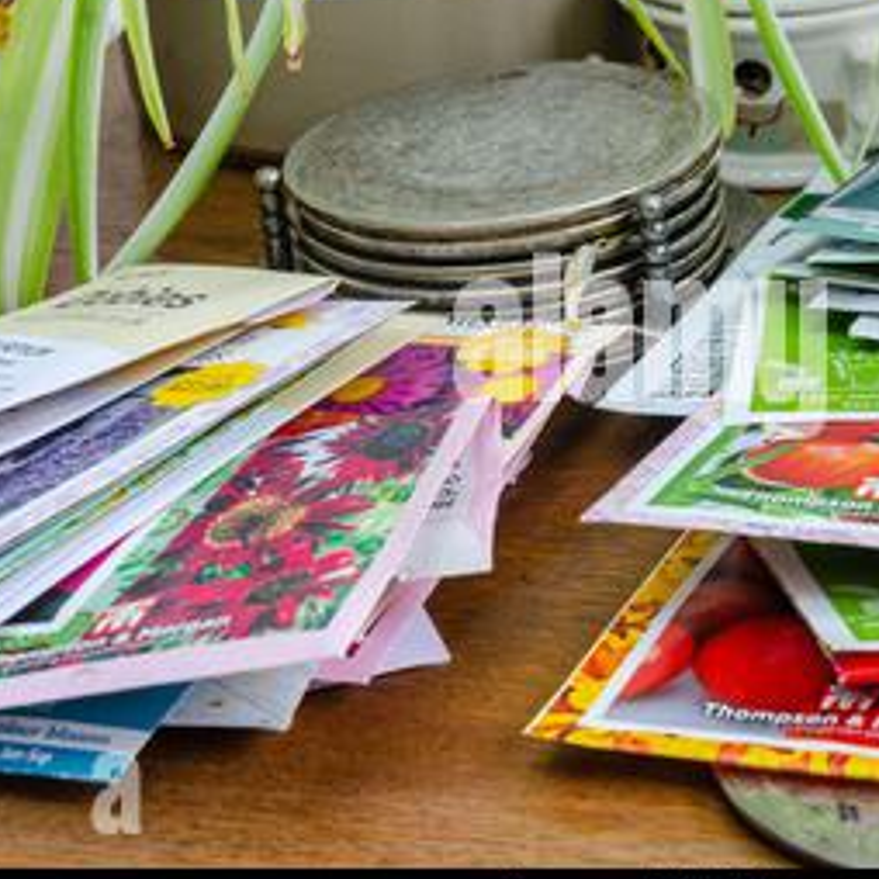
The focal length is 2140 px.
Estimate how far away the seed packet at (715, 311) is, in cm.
79.9
